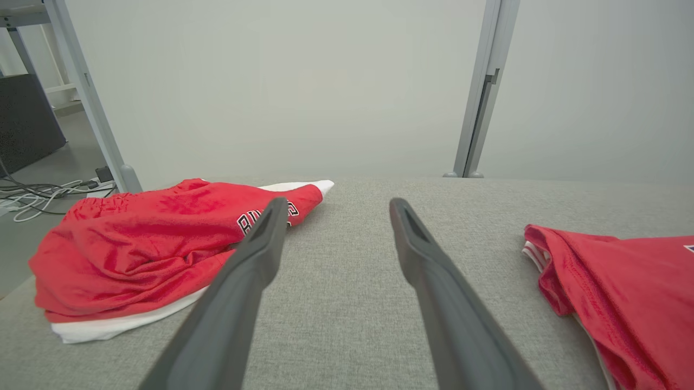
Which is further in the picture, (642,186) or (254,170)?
(254,170)

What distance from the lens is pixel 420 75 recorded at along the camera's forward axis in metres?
0.616

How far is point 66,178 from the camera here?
1207mm

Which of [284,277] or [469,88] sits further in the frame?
[469,88]

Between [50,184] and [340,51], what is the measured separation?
1474mm

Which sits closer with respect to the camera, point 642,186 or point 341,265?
point 341,265

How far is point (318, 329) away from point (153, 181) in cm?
86.6

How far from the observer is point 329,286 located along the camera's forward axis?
0.232 meters

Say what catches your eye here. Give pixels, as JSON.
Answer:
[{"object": "floor", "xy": [29, 237]}]

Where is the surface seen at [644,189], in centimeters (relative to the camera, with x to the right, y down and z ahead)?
(46.5, 0.2, 39.1)

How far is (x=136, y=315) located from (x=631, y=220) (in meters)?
0.528

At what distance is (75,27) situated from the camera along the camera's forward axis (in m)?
0.608

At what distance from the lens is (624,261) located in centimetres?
20.6

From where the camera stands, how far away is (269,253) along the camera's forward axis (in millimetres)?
78

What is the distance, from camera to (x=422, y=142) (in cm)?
69.6

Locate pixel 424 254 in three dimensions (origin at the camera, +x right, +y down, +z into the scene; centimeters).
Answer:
(2.3, 1.9, 7.7)

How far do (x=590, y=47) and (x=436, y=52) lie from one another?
33.9 cm

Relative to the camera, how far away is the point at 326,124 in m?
0.691
